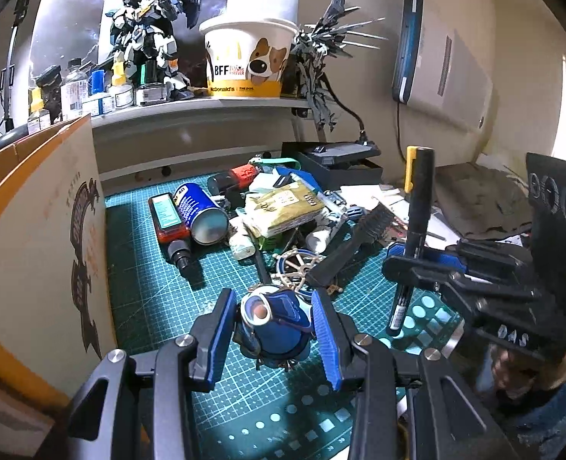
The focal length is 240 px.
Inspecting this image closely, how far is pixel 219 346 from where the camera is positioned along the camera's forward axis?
78mm

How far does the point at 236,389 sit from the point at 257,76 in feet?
1.288

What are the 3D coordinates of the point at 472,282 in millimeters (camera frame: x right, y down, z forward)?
(108, 29, 100)

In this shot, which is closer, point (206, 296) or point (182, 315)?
point (182, 315)

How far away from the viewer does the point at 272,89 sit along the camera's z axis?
34.3 centimetres

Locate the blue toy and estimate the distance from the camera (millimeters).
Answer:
(286, 330), 97 millimeters

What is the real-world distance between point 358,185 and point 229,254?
0.269 meters

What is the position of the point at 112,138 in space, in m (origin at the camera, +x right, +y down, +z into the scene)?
(-0.317, -0.175, 0.335)

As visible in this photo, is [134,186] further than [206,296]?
Yes

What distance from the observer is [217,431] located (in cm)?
10.7

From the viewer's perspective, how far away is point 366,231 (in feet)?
0.899

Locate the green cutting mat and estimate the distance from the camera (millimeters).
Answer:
(153, 285), 201 millimeters

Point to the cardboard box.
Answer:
(38, 208)

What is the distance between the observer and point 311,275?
8.24 inches

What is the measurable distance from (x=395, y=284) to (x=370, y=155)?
246 mm

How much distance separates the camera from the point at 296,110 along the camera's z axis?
1.573 feet

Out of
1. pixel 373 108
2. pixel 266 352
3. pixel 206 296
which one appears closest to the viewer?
pixel 266 352

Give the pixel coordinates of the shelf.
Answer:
[199,109]

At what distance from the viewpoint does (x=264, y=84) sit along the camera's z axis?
0.327 meters

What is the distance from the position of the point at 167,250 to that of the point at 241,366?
0.430 feet

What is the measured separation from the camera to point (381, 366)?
6.1 centimetres
